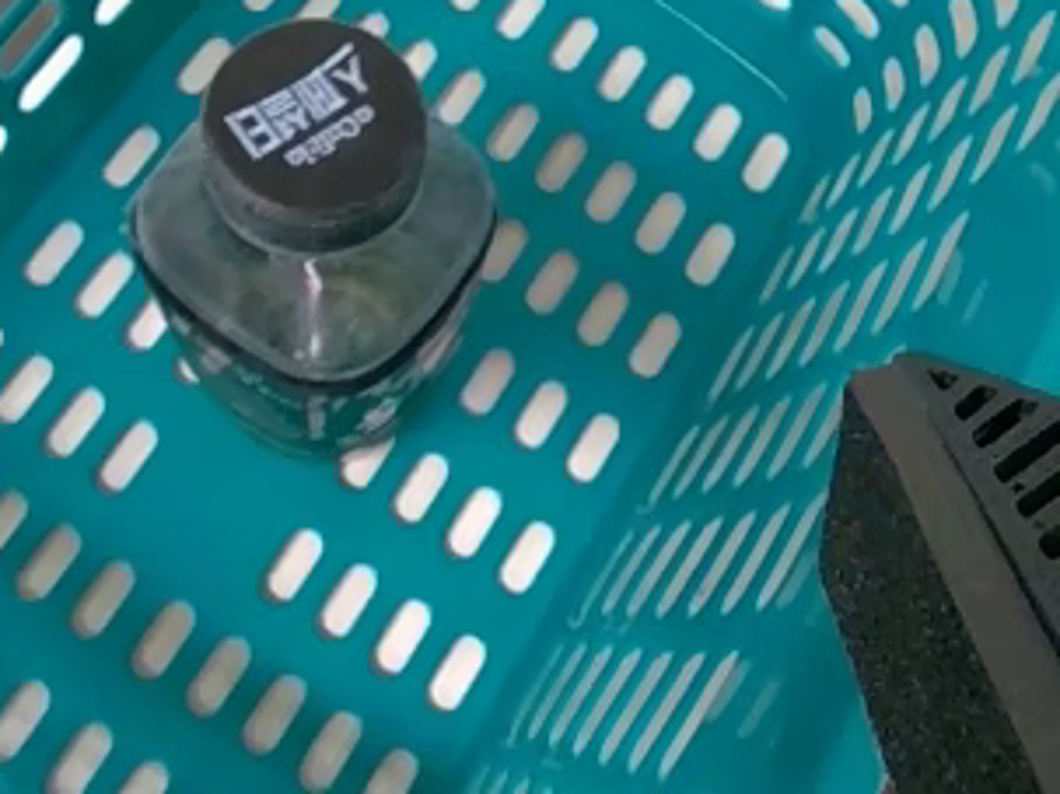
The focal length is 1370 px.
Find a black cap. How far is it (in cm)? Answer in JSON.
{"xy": [313, 117], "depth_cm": 24.0}
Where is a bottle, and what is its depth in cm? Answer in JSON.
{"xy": [313, 229], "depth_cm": 23.8}
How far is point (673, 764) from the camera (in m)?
0.233
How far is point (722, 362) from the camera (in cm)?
39.3
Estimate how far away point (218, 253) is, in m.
0.264
